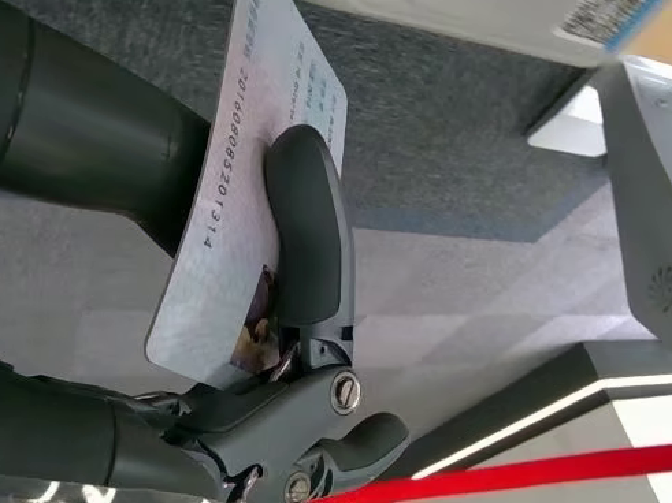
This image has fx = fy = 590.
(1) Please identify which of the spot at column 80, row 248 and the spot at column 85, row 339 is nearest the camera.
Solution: Closer: the spot at column 80, row 248
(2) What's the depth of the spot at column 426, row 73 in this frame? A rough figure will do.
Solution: It's 4 ft away.
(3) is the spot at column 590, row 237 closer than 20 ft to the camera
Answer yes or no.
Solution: yes
